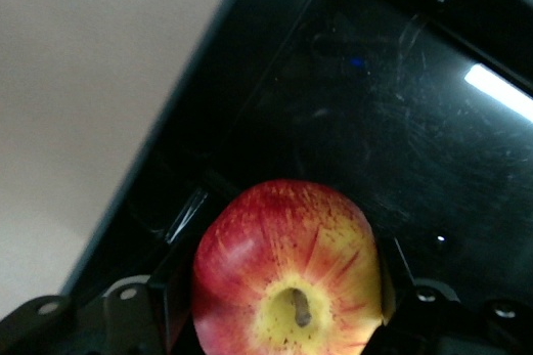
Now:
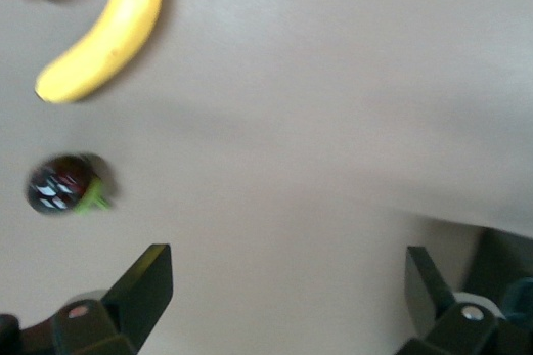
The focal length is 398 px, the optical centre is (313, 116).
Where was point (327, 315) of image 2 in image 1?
[70, 51]
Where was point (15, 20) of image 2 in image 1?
out of view
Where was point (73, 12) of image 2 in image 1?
out of view
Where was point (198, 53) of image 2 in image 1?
out of view
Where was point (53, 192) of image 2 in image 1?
out of view
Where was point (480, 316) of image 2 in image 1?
on the gripper
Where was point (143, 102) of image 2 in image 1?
out of view
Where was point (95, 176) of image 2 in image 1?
out of view
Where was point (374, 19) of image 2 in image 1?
out of view
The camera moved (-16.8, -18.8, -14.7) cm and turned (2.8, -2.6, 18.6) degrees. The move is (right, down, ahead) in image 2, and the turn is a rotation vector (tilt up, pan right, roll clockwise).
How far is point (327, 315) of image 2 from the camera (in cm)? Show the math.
Match in image 1: (70, 51)
Lens distortion: small
Without the rotation = (70, 51) rotated by (-2.8, 2.6, -18.6) degrees = (90, 147)
Parallax in x = 90 - 327 = -237 px
Pixels from centre = 90 - 313 = -223 px
Depth = (focal length · move right - pixels from centre · move ahead) / parallax = (398 · (-16.8) - (-223) · (-14.7)) / (-237) = (-6686.4 - 3278.1) / (-237) = -9964.5 / (-237) = 42.0 cm
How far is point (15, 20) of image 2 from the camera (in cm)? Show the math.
Match in image 1: out of view, so can't triangulate
Depth by eye ≈ 40.4 cm
